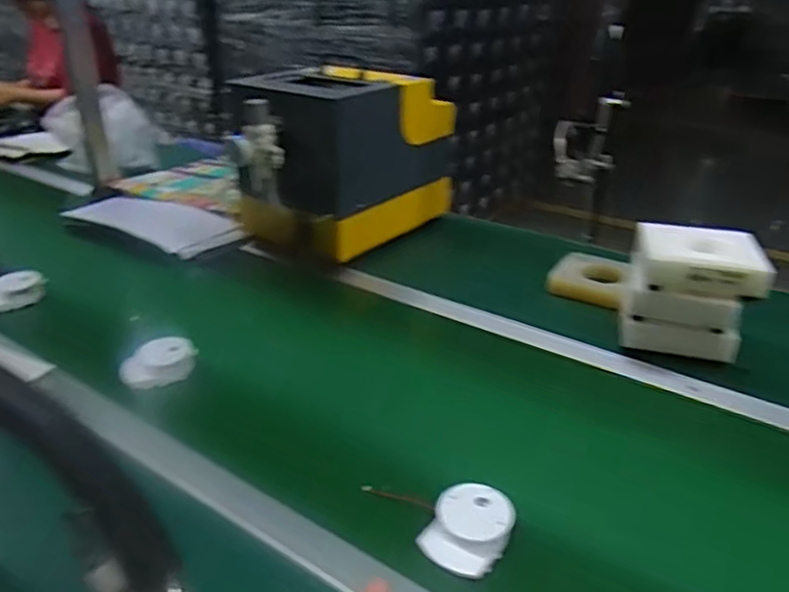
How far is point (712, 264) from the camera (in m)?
0.799
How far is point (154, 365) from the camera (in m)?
0.779
